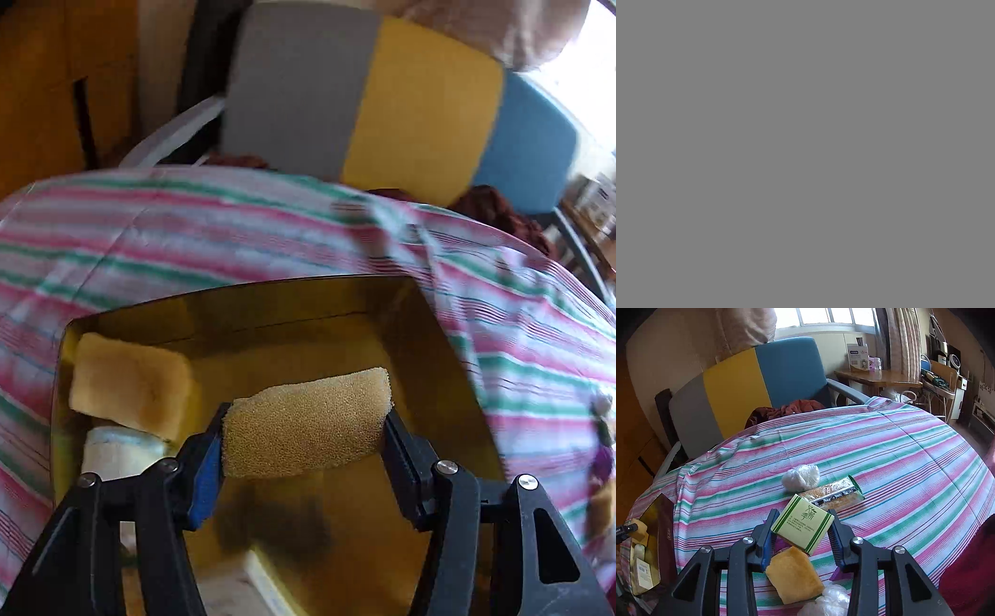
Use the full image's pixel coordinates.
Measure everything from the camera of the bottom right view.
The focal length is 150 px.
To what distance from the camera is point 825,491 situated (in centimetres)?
23.4

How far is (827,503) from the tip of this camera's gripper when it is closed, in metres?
0.095

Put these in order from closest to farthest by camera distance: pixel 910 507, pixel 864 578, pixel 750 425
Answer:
1. pixel 864 578
2. pixel 910 507
3. pixel 750 425

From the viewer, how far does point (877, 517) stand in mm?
200

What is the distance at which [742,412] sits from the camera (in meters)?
0.797

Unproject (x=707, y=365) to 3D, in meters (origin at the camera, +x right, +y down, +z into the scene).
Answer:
(-0.736, -0.836, 0.708)

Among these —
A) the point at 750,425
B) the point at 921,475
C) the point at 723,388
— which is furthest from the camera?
the point at 723,388

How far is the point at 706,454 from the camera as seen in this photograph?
494mm

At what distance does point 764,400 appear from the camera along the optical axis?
2.569 feet

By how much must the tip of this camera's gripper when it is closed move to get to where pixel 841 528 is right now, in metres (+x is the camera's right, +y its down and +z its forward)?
(0.025, 0.000, -0.040)

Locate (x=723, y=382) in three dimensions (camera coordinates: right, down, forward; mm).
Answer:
(-485, -557, 671)

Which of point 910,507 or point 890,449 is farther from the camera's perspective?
point 890,449

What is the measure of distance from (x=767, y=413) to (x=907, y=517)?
615mm

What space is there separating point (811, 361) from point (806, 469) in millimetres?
812

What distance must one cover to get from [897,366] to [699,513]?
5.452 feet

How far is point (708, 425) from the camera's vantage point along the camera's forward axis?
78.8 centimetres

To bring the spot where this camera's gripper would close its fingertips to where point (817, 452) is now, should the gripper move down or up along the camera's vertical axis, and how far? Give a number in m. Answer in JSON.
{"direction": "up", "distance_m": 0.084}

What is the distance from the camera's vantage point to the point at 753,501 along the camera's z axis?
0.885ft

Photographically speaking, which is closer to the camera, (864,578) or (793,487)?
(864,578)

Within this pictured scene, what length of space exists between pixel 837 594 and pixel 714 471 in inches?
15.80

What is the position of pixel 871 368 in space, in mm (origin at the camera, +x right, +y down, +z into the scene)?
(556, -849, 841)

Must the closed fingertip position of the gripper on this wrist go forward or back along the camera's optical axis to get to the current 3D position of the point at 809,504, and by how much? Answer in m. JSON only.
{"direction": "back", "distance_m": 0.036}

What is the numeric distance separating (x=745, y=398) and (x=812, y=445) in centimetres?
66.9

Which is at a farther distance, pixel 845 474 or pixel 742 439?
pixel 742 439

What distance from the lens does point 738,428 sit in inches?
33.41

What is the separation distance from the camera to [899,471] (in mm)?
245

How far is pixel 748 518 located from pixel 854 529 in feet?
0.599
